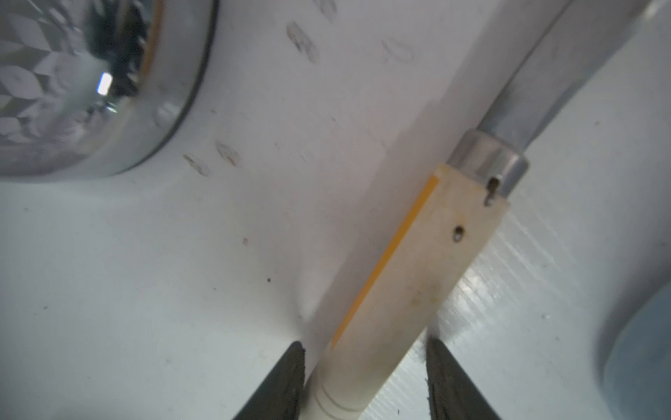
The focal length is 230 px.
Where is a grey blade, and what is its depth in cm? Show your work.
Position in the image: (592, 27)
Endpoints: (542, 38), (586, 80)
Span in the image = √((586 − 542)² + (80 − 38)²) = 61 px
Actual span ≈ 1.5 cm
Distance from the camera = focal length × actual span / span in the image = 230 × 1.5 / 61 = 5.7 cm
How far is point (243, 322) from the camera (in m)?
0.10
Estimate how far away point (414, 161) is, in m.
0.07
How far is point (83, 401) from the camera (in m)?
0.13
